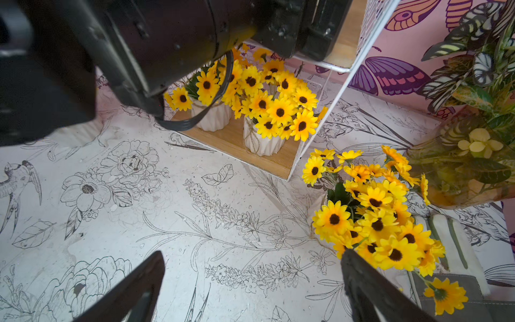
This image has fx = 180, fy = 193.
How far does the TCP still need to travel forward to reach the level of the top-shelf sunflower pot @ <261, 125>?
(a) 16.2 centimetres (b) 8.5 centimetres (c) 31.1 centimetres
(a)
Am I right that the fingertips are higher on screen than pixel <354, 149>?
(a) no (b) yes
(a)
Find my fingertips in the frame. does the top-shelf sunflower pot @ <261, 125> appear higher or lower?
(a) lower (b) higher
(b)
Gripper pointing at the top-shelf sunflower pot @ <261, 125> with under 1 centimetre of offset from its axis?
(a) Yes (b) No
(b)
